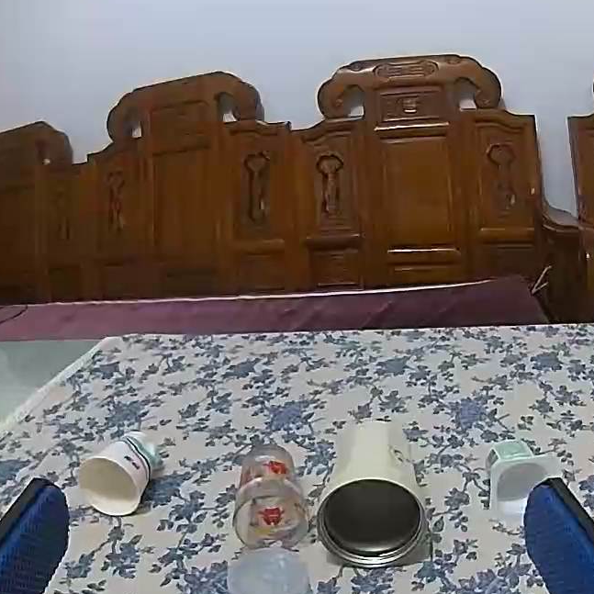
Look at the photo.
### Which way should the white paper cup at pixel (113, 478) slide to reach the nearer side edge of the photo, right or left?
left

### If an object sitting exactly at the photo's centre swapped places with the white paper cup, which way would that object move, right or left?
left

